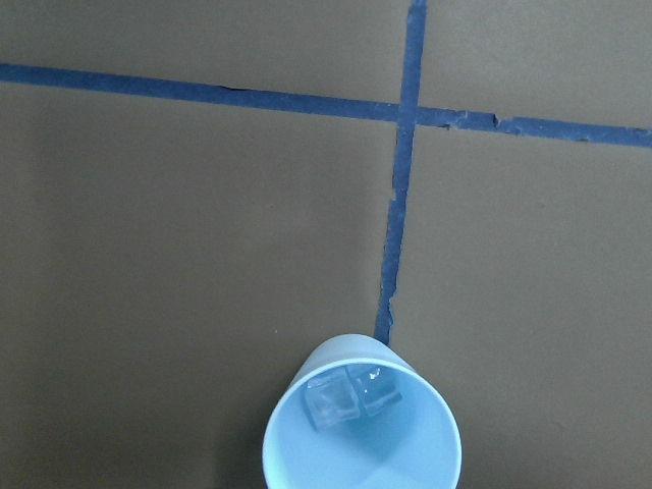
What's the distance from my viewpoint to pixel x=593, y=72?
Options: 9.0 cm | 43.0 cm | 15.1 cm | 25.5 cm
25.5 cm
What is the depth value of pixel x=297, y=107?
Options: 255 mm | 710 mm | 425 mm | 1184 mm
255 mm
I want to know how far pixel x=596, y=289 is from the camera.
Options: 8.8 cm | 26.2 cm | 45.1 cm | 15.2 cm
26.2 cm
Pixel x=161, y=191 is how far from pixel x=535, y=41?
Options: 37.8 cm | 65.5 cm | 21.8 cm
21.8 cm
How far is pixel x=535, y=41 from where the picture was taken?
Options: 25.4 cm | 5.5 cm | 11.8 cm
25.4 cm
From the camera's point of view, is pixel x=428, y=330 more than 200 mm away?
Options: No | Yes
Yes
